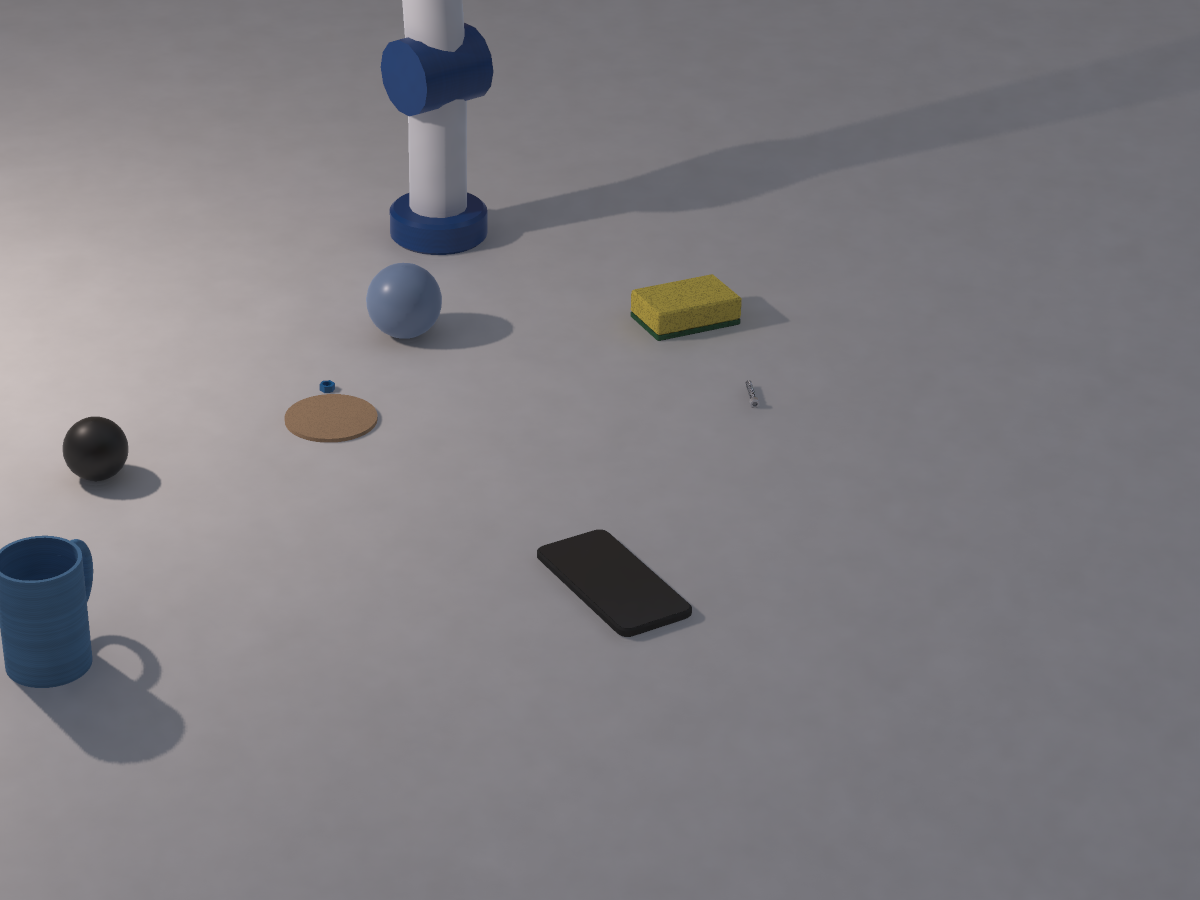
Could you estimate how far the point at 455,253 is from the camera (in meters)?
2.478

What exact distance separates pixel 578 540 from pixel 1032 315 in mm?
654

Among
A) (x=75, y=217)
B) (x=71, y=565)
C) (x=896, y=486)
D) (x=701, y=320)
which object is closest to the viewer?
(x=71, y=565)

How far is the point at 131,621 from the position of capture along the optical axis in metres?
1.865

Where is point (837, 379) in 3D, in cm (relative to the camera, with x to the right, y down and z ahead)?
(22.9, -6.8, 225.3)

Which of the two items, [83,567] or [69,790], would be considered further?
[83,567]

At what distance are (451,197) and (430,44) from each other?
6.73 inches

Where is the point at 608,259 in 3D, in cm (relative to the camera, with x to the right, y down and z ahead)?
(0.9, -20.2, 247.5)

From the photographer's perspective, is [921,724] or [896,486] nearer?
[921,724]

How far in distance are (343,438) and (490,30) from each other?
110.5cm

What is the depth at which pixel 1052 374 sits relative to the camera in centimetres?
227.3

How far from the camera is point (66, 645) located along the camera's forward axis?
1.774 m

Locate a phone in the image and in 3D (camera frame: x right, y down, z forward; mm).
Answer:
[614,583], at (12, 110, 1916)

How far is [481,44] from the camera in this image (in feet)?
7.909

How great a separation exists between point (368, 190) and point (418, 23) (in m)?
0.292

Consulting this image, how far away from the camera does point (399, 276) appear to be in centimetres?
226.3

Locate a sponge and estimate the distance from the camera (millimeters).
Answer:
(685, 307), 2312 millimeters

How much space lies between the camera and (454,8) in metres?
2.374

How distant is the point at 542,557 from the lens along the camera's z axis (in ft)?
6.397
